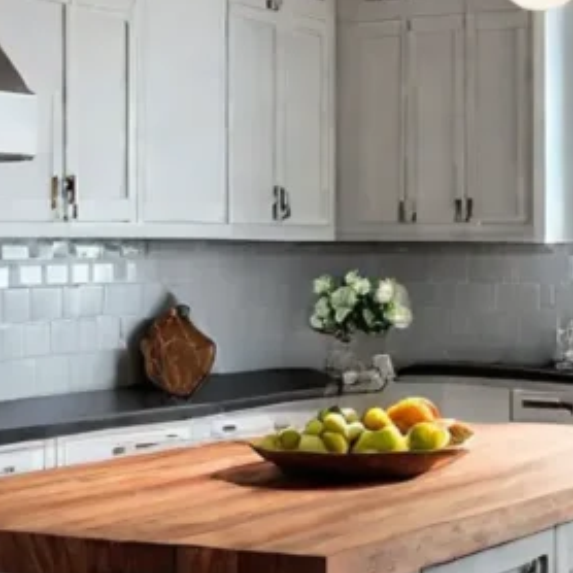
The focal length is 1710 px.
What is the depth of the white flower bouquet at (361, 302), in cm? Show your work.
Edges: (308, 311), (412, 311)
Actual span ≈ 39.9 cm
Span in the image = 412 - 308 = 104 px
Distance from the camera = focal length * actual span / span in the image = 1710 * 39.9 / 104 = 656.0 cm
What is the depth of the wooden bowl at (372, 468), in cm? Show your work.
Edges: (255, 453), (464, 454)
Actual span ≈ 37.1 cm
Span in the image = sqrt((464 - 255)^2 + (454 - 453)^2) = 209 px
Distance from the camera = focal length * actual span / span in the image = 1710 * 37.1 / 209 = 303.5 cm
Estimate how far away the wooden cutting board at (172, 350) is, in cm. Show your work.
Edges: (145, 324), (205, 383)
Actual span ≈ 31.0 cm
Span in the image = sqrt((205 - 145)^2 + (383 - 324)^2) = 84 px
Distance from the camera = focal length * actual span / span in the image = 1710 * 31.0 / 84 = 631.1 cm
